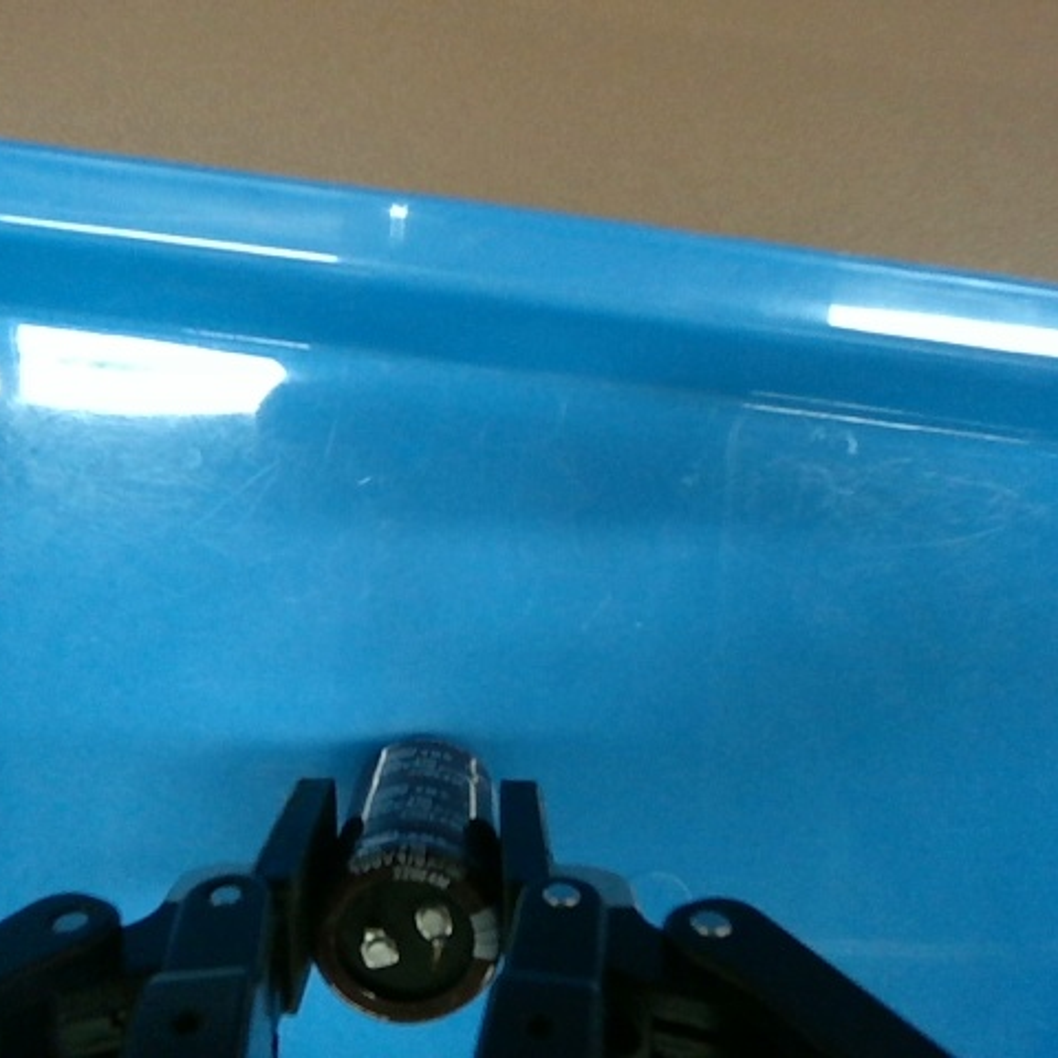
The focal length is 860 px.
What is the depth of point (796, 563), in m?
0.174
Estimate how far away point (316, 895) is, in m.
0.141
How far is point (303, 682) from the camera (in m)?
0.174
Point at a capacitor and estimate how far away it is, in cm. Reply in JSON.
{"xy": [419, 884], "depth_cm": 12.9}
